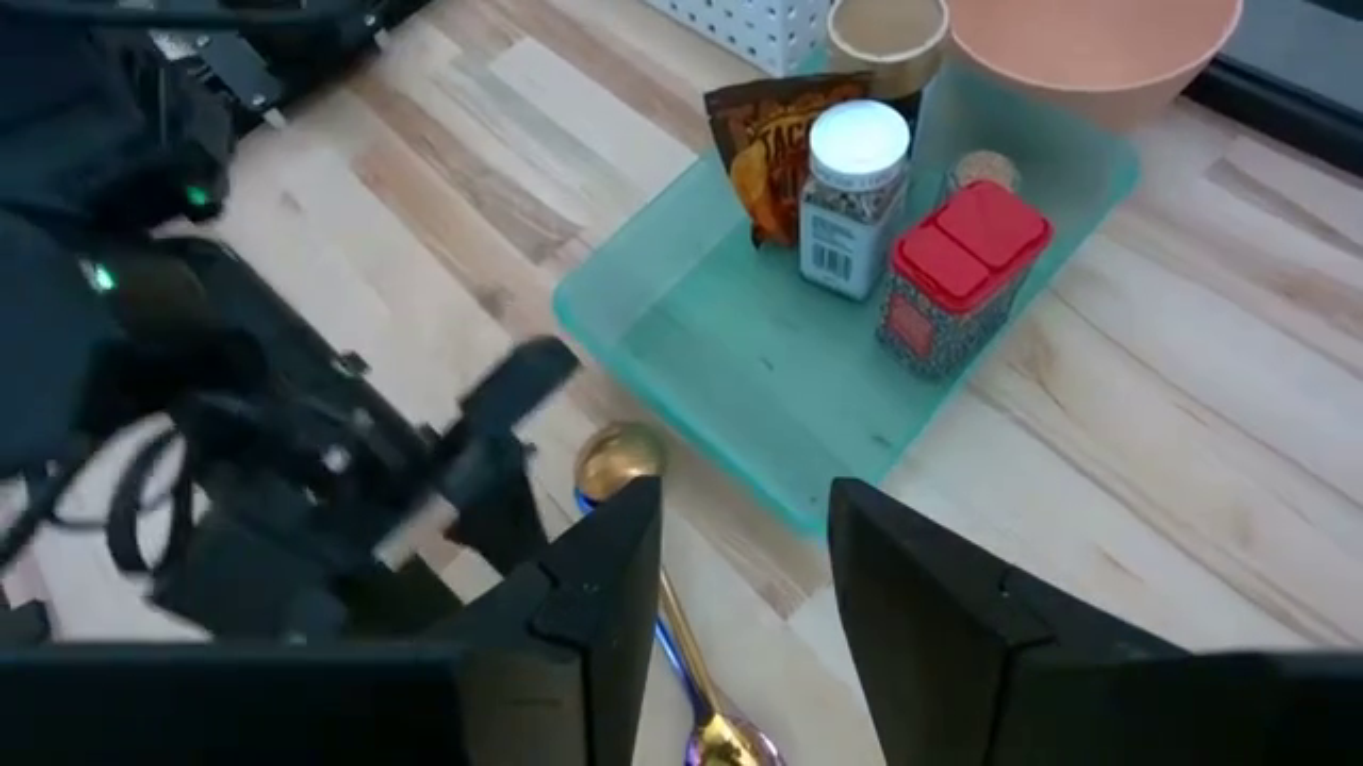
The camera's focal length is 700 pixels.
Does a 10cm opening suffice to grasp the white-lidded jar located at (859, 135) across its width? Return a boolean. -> true
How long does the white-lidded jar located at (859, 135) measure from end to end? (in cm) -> 10.4cm
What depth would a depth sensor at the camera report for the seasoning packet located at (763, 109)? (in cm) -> 33.4cm
